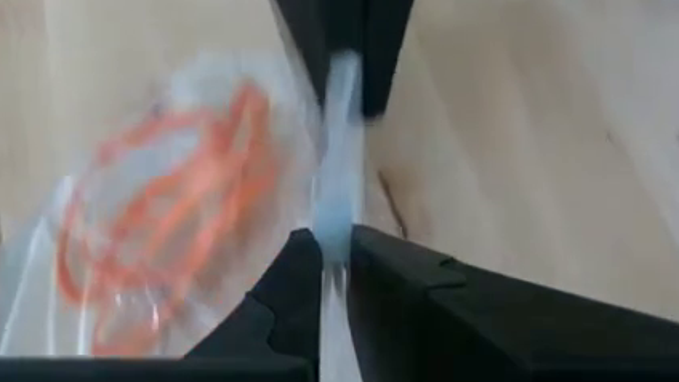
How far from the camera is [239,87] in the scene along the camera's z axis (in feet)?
0.590

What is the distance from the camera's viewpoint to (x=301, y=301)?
0.244ft

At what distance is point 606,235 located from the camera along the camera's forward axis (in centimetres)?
15.8

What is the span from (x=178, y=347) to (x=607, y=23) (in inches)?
6.73

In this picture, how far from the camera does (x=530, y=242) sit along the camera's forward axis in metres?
0.159

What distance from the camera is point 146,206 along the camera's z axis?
0.172m

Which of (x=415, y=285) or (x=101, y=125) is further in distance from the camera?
(x=101, y=125)

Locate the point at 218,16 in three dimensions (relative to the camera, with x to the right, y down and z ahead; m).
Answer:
(-0.045, -0.066, 0.187)

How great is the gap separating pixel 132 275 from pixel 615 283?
14.5cm

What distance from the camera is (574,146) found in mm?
165

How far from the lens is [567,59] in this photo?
0.565 feet

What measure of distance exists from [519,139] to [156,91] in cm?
12.5

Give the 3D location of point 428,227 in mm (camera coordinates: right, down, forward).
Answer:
(26, 11, 163)

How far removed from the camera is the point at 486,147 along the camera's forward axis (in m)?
0.167

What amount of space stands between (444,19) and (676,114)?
0.074 m

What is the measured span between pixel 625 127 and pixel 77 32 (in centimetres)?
19.5

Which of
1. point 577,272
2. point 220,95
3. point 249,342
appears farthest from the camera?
point 220,95

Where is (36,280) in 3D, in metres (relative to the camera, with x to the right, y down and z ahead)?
(-0.105, 0.031, 0.169)

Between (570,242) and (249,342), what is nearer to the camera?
(249,342)

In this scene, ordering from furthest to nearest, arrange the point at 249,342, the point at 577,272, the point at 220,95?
the point at 220,95 → the point at 577,272 → the point at 249,342

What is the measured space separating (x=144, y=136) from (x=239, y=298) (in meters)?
0.067

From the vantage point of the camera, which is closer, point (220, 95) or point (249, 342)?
point (249, 342)

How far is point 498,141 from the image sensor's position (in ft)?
0.550
